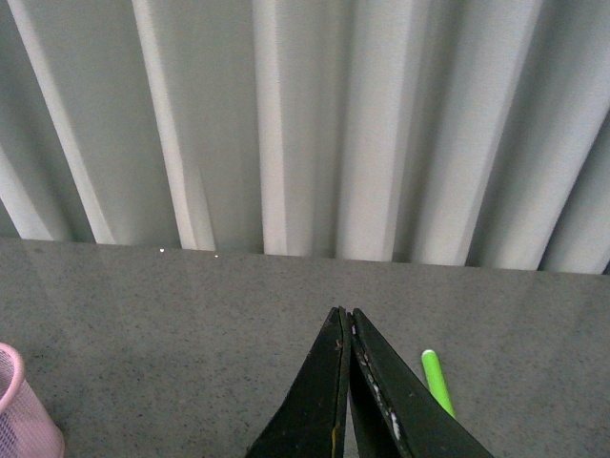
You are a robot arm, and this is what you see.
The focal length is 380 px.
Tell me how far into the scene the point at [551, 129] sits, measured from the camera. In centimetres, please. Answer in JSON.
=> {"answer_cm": 42.6}
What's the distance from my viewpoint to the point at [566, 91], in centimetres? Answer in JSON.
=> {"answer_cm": 40.3}
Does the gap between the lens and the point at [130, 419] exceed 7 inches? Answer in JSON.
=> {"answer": true}
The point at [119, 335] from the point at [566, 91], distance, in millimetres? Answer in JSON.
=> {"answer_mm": 553}
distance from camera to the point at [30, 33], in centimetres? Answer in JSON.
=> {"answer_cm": 38.3}
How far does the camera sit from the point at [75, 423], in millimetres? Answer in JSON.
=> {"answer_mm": 328}
